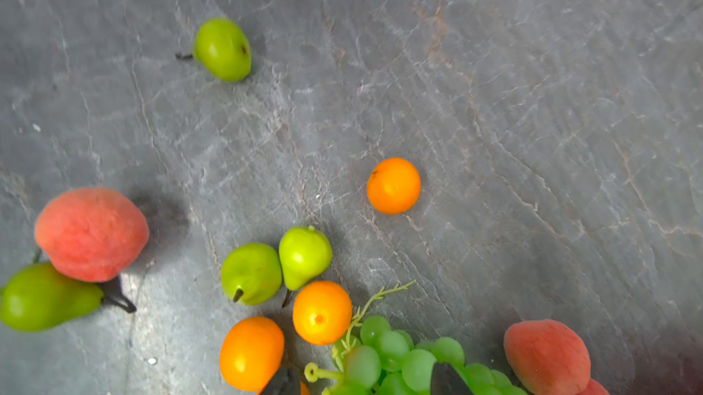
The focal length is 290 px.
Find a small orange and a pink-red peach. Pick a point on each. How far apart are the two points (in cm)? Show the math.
Small orange: at (321, 315), depth ≈ 15.3 cm
Pink-red peach: at (547, 353), depth ≈ 16.4 cm
Gap across the image ≈ 12.8 cm
Depth gap = 16.4 − 15.3 = 1.1 cm
Straight-line distance = √(gap across the image² + depth gap²) = √(12.8² + 1.1²) = 12.8 cm
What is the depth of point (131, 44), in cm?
18.3
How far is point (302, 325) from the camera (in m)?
0.153
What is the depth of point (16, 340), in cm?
15.2
